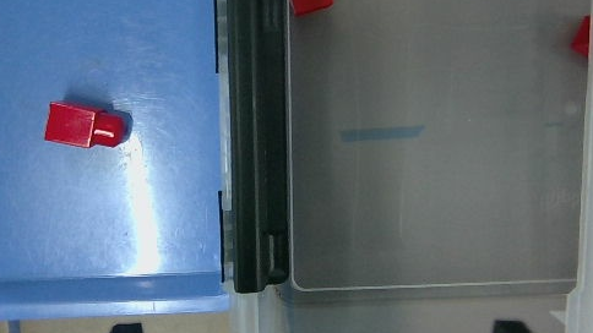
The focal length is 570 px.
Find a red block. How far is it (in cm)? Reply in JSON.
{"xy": [82, 126], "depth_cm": 45.1}
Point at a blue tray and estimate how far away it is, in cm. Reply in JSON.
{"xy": [47, 1], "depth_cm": 47.0}
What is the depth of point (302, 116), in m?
0.487
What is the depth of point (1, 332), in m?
0.491
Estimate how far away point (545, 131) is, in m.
0.496
